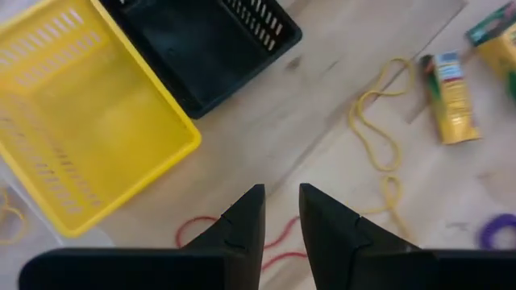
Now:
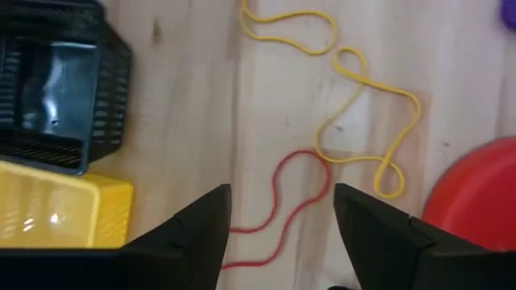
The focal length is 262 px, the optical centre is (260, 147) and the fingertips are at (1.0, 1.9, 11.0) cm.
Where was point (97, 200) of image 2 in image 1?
[191, 144]
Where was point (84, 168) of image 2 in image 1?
[197, 116]
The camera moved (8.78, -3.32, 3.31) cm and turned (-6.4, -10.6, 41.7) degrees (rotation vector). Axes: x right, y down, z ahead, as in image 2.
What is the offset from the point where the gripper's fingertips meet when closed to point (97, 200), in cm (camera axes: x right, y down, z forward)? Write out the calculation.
In image 1: (191, 144)
Lens distortion: small
With the camera's turn undone = (191, 144) rotated by (6.4, 10.6, -41.7) degrees = (242, 146)
Shift in x = 242 - 97 = 145 px
Pixels from centre = 242 - 260 = -18 px
Depth = (focal length * move right - pixels from centre * move ahead) / shift = (262 * 8.78 - (-18) * 3.31) / 145 = (2300.36 - (-59.58)) / 145 = 2359.94 / 145 = 16.3 cm
Right of the camera ~ -10.3 cm
Down from the camera ~ 3.4 cm
Offset = (right, down, depth) - fingertips = (-10.3, 3.4, 16.3) - (1.0, 1.9, 11.0) = (-11.3, 1.5, 5.3) cm
Would the fingertips close on that exact spot? no
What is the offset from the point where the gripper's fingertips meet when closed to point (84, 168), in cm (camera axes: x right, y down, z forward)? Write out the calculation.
In image 1: (197, 116)
Lens distortion: small
With the camera's turn undone = (197, 116) rotated by (6.4, 10.6, -41.7) degrees = (228, 122)
Shift in x = 228 - 84 = 144 px
Pixels from centre = 228 - 260 = -32 px
Depth = (focal length * move right - pixels from centre * move ahead) / shift = (262 * 8.78 - (-32) * 3.31) / 144 = (2300.36 - (-105.92)) / 144 = 2406.28 / 144 = 16.7 cm
Right of the camera ~ -11.4 cm
Down from the camera ~ 1.4 cm
Offset = (right, down, depth) - fingertips = (-11.4, 1.4, 16.7) - (1.0, 1.9, 11.0) = (-12.4, -0.5, 5.7) cm
Would the fingertips close on that exact spot? no
